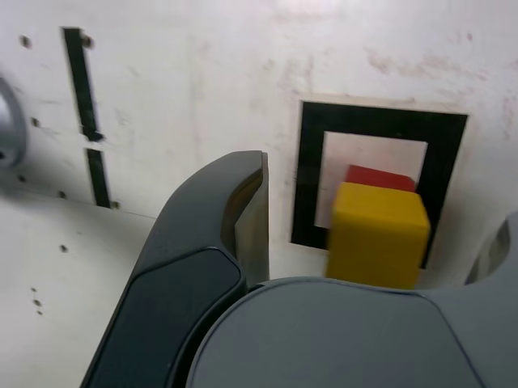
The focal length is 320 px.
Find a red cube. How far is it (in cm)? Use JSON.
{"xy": [380, 177], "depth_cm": 19.6}
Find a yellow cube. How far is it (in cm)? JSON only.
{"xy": [376, 234], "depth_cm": 13.7}
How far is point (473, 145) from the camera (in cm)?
18.1
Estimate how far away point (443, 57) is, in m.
0.170
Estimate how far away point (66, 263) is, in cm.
34.7
